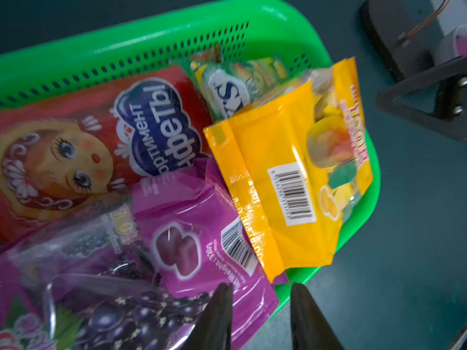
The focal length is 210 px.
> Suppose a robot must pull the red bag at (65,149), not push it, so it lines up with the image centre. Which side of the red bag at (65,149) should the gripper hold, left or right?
right
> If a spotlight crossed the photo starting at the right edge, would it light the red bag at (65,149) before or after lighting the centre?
after
